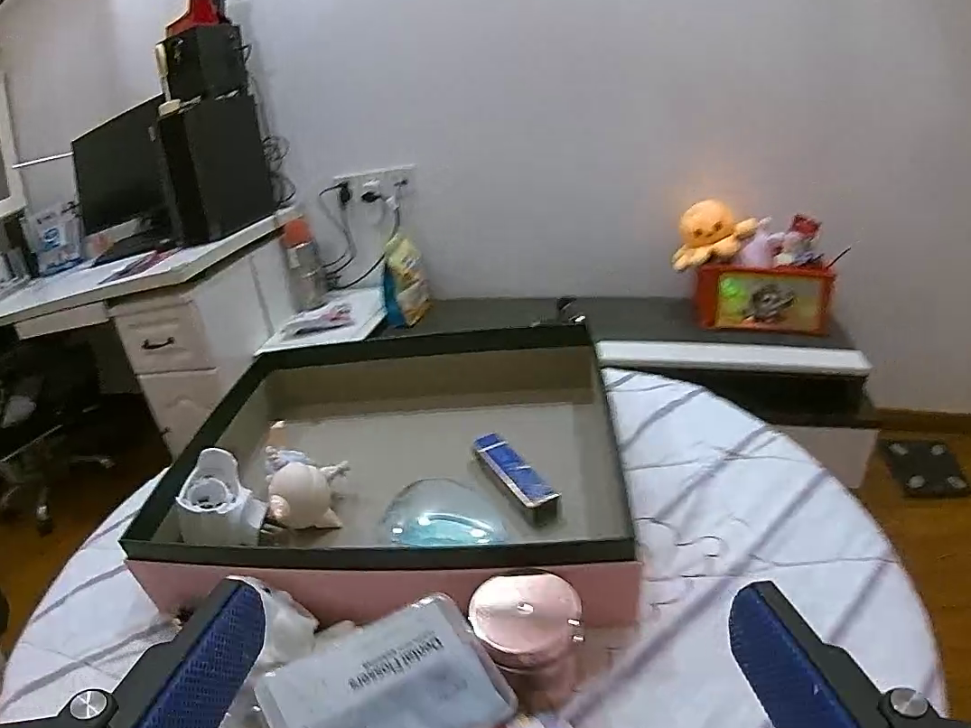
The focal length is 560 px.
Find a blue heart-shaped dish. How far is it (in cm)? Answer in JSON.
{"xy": [445, 519], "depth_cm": 29.6}
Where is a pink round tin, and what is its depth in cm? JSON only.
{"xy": [526, 612], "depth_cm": 21.7}
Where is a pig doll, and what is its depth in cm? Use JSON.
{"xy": [301, 490], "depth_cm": 32.0}
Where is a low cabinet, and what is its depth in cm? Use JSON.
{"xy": [731, 343], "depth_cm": 115.7}
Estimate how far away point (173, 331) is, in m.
1.152
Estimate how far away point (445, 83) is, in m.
1.225
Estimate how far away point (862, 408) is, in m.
1.086
